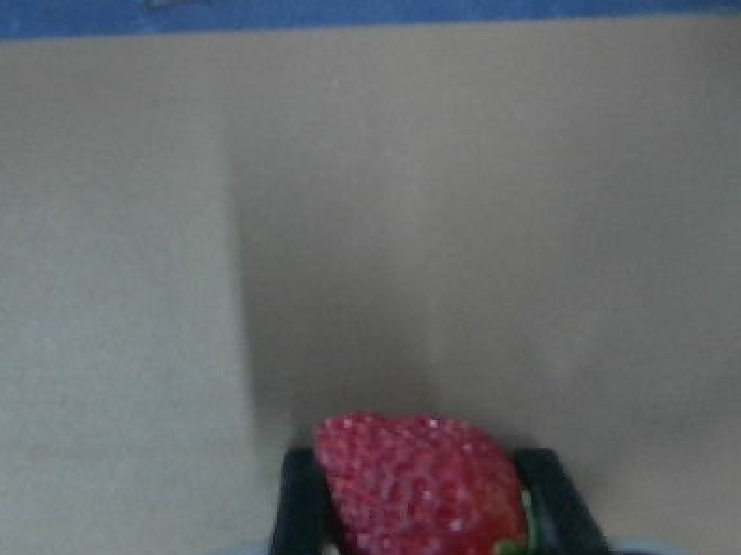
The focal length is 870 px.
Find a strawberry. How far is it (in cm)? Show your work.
Position in the image: (425, 492)
Edge pixels: (335, 540), (523, 498)
Apparent span = √((523 − 335)² + (540 − 498)²) = 193 px
Real span ≈ 3.0 cm
Distance = focal length × real span ÷ apparent span = 870 × 3.0 ÷ 193 = 13.5 cm
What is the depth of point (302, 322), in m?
0.144
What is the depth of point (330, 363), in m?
0.146
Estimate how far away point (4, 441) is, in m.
0.148
